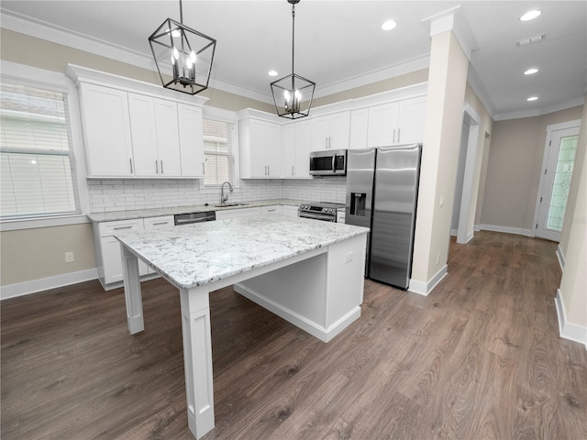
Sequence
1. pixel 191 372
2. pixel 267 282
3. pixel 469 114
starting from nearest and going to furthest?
pixel 191 372 < pixel 267 282 < pixel 469 114

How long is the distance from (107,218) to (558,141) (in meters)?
8.29

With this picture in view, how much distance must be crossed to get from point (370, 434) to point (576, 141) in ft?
23.3

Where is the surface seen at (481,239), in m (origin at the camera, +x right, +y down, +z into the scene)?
(4.19, 0.44, 5.76)

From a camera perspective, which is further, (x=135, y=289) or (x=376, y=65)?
(x=376, y=65)

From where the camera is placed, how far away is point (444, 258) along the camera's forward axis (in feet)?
11.9

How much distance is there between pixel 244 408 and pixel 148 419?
539 mm

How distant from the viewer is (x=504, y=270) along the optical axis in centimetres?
387

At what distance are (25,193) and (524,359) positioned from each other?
16.6ft

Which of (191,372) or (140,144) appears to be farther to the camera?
(140,144)

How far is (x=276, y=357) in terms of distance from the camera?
1.97 m

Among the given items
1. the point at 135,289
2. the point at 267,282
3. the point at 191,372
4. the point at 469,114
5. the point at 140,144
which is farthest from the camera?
the point at 469,114

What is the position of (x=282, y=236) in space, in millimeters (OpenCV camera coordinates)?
(-91, 127, 2037)

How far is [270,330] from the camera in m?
2.31

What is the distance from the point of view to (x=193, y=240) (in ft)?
6.23

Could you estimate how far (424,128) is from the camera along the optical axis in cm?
298

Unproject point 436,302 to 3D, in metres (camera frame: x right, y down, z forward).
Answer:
(1.59, 0.92, 2.87)

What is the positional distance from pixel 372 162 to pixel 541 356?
240cm

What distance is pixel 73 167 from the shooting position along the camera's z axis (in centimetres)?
315

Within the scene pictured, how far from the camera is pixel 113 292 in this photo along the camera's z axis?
301 centimetres

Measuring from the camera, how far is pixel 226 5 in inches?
97.6

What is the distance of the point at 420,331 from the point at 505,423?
89cm

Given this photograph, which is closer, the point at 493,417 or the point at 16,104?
the point at 493,417
